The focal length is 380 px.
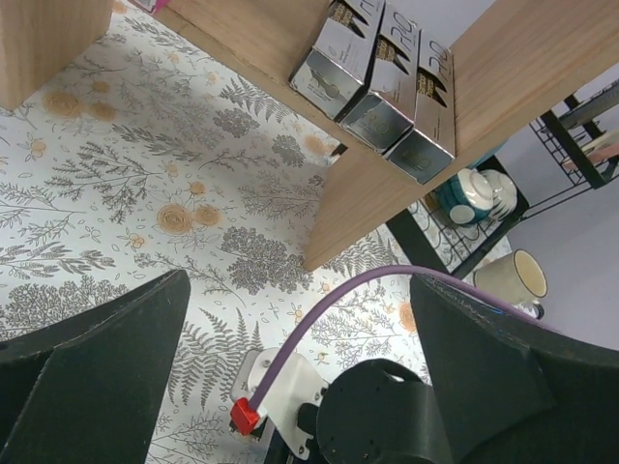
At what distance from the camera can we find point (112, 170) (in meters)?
0.427

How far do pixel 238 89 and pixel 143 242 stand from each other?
310 millimetres

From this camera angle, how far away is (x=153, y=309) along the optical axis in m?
0.117

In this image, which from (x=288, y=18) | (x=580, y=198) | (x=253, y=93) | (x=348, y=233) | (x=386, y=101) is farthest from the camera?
(x=580, y=198)

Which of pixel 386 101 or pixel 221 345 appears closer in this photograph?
pixel 386 101

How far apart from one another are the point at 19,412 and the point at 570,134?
0.755m

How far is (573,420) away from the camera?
0.198ft

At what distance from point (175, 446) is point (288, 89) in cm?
32.9

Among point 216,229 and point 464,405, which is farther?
point 216,229

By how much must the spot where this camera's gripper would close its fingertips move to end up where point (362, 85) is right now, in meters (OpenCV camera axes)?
(0.048, -0.134, 0.142)

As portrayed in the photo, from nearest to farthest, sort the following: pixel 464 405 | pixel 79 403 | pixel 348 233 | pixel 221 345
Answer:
pixel 79 403, pixel 464 405, pixel 221 345, pixel 348 233

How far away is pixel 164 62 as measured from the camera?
540 mm

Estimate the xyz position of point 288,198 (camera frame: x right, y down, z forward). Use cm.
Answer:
(-1.9, -5.3, 54.9)

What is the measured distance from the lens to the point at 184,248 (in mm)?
431

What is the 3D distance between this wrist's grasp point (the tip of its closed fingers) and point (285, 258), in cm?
35.1

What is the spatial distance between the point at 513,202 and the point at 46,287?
800 mm

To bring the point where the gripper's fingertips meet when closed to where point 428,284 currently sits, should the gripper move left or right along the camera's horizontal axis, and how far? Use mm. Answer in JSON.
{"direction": "right", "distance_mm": 45}

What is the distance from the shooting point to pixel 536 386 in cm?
6.9

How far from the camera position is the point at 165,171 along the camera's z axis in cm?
46.3

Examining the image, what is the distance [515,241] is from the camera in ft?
2.845

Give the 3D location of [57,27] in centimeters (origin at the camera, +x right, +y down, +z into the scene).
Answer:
(-25.6, -21.8, 39.3)

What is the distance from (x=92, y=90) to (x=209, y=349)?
343 mm

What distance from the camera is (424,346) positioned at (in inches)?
5.27

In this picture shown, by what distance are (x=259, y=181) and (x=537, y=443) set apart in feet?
1.608

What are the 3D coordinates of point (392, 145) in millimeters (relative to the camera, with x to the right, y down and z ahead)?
(76, -76, 319)

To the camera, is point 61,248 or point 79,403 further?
point 61,248

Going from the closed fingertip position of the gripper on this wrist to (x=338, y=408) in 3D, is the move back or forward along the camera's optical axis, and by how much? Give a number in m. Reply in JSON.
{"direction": "forward", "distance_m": 0.066}
